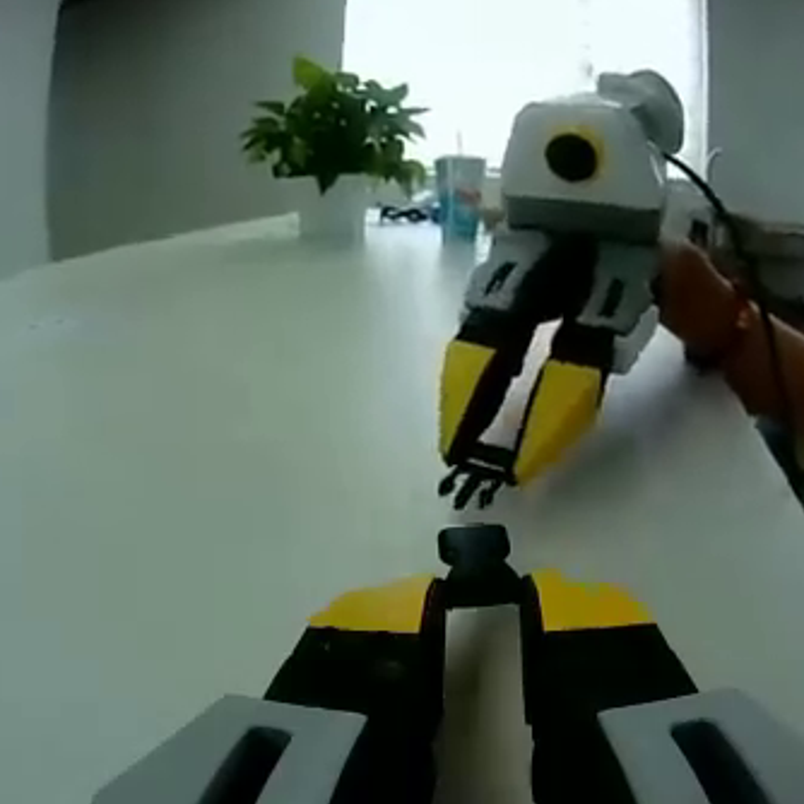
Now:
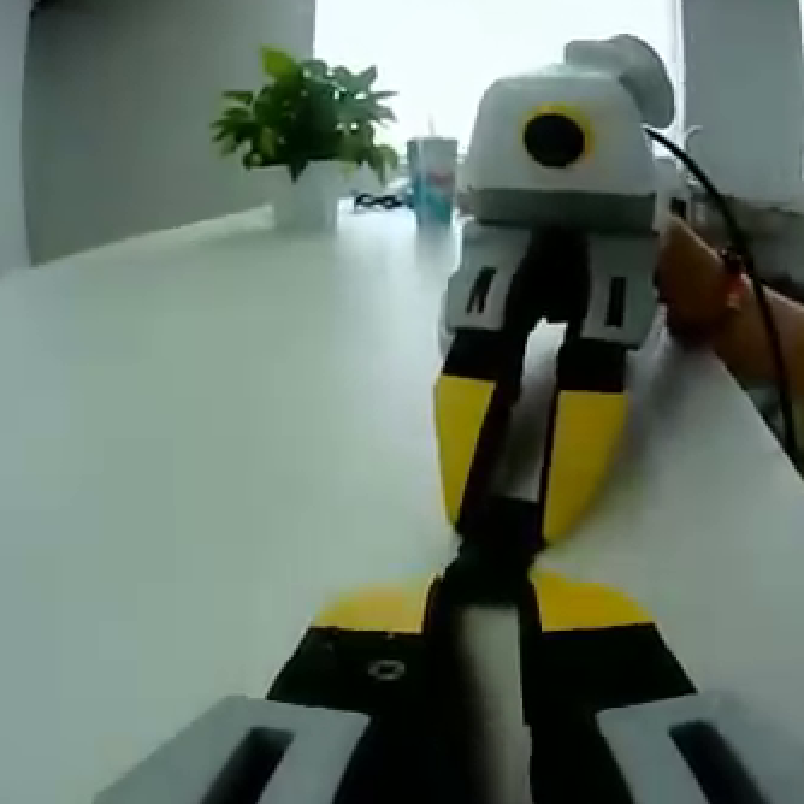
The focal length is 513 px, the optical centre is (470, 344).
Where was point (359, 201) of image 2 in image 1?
[385, 213]
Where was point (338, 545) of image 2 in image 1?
[362, 543]
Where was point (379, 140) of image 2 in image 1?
[407, 155]
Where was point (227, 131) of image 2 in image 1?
[257, 140]
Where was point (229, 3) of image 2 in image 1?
[259, 10]
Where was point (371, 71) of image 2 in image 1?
[403, 87]
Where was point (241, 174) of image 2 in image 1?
[270, 183]
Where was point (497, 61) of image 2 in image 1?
[523, 78]
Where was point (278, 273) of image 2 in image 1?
[303, 283]
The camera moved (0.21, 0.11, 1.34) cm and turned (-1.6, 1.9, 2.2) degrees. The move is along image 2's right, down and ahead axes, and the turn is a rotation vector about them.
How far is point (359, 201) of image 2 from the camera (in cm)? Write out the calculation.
Same point in image 1: (385, 213)
Lens distortion: small
Without the rotation = (385, 213) rotated by (1.6, -1.9, -2.2) degrees = (361, 201)
Shift in x = 361 − 359 = 2 px, too small to triangulate
Depth by eye ≈ 128.3 cm
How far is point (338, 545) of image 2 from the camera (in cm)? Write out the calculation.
Same point in image 1: (362, 543)
Lens distortion: too large to triangulate
Depth by eye ≈ 14.2 cm
